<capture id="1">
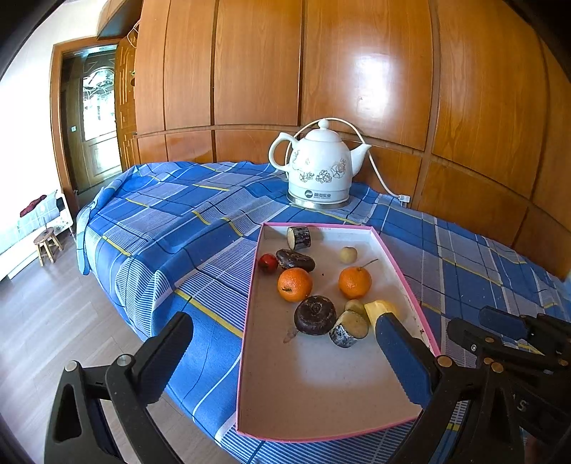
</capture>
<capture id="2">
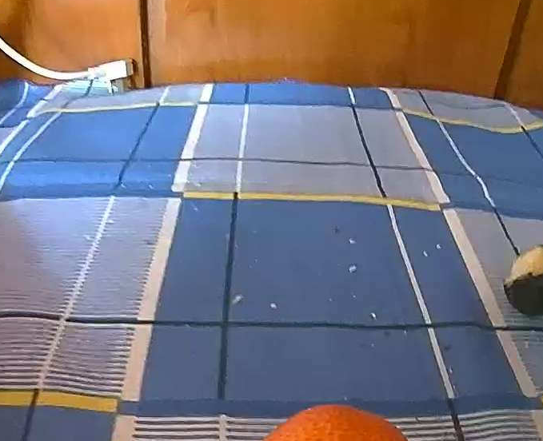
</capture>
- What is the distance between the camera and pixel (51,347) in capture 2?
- 0.202 meters.
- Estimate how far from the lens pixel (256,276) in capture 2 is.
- 0.248 meters.
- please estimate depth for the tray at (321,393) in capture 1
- 0.163 meters.
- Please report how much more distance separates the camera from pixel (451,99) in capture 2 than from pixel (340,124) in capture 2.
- 0.085 meters.
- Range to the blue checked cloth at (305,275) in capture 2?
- 0.249 meters.
